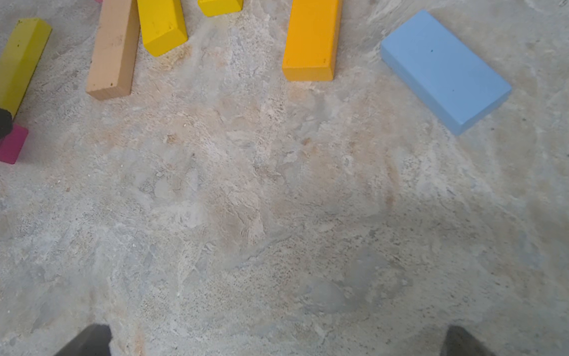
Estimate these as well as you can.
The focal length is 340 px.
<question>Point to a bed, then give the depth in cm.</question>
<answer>This image doesn't seem to have a bed in it.</answer>
